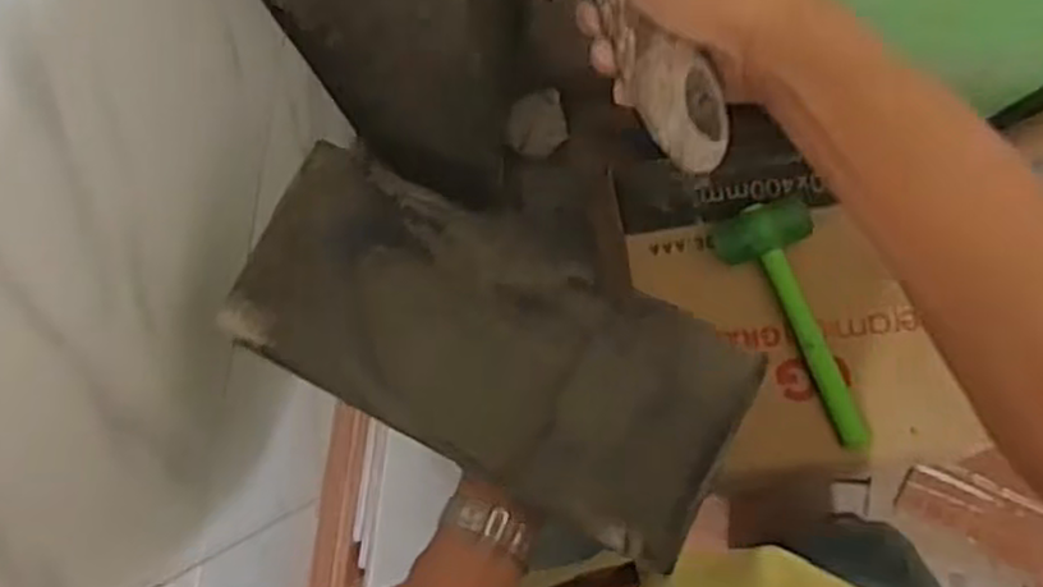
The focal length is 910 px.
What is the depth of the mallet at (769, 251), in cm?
115.8
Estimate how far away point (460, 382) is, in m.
0.529
